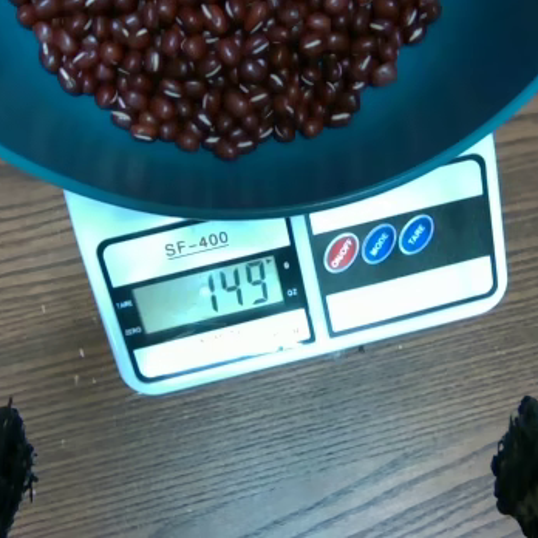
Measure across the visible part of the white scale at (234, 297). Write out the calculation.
Actual size ≈ 15.3 cm
Edges: (94, 296), (503, 241)
Size in pixels = sqrt((503 - 94)^2 + (296 - 241)^2) = 413 px
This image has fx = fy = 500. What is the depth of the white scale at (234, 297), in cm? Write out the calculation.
Depth = focal length * actual size / size in pixels = 500 * 15.3 / 413 = 18.5 cm
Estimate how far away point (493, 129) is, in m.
0.100
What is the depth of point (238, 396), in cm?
20.6
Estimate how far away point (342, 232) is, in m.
0.184
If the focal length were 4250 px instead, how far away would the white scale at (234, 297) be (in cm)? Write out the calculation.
Depth = focal length * actual size / size in pixels = 4250 * 15.3 / 413 = 157.4 cm
